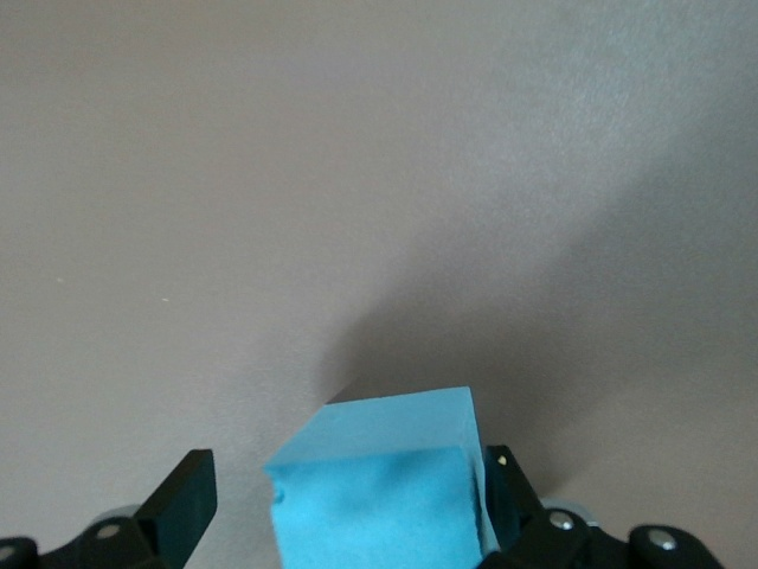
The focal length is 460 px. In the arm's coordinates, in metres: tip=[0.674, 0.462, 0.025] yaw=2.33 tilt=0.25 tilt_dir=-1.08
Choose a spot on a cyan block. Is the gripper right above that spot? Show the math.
Cyan block: pixel (384, 486)
Spot straight below the gripper: (351, 453)
Offset right in the image ≈ 0.019 m
Offset up in the image ≈ 0.005 m, ignoring height (the point only appears below the landing spot because of the viewpoint)
Image right, in the arm's axes = (cos(yaw), sin(yaw)) = (cos(2.33), sin(2.33)) = (-0.688, 0.725)
Image up, in the arm's axes = (-sin(yaw), cos(yaw)) = (-0.725, -0.688)
Move = offset right * image right + offset up * image up = 0.019 * (-0.688, 0.725) + 0.005 * (-0.725, -0.688) = (-0.017, 0.010) m
New position = tip + move = (0.674, 0.462) + (-0.017, 0.010) = (0.657, 0.472) m
Distance to move = sqrt((-0.017)^2 + 0.010^2) = 0.01972 m
Lined up (within 0.02 m)? 0.01972 < 0.02, so yes
